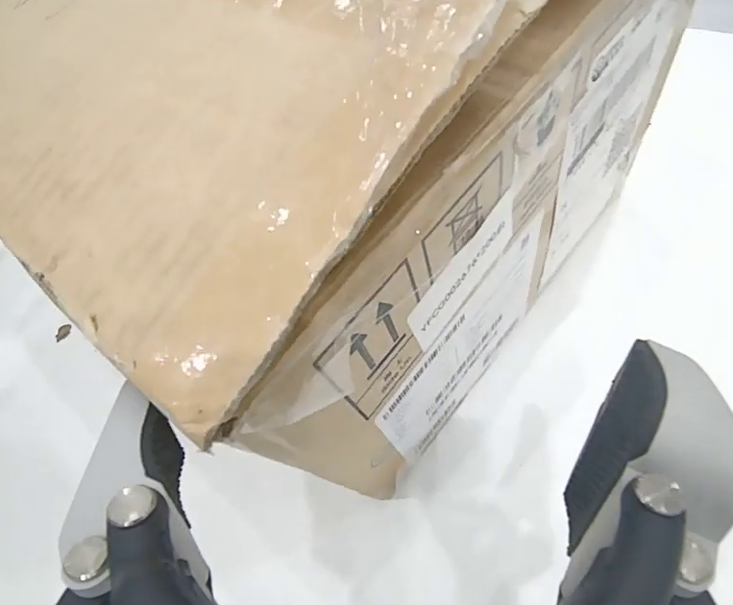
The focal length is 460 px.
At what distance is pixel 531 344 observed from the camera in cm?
25.9

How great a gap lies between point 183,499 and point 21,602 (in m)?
0.101

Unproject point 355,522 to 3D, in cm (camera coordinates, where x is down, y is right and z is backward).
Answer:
(11.9, -0.7, -24.3)

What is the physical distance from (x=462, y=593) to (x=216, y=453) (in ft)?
0.501

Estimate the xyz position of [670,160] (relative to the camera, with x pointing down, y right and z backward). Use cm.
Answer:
(-9.0, 19.4, -28.6)

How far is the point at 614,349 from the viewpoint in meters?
0.246

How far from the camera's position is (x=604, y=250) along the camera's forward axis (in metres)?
0.272

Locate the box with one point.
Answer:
(190, 107)

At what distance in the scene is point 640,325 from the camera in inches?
9.73

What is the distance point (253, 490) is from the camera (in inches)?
10.28

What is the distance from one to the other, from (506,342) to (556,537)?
0.337 feet

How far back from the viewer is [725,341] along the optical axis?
23.1 cm

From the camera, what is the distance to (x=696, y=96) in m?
0.302

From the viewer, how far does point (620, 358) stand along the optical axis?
24.3cm

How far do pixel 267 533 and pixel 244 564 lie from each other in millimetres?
19
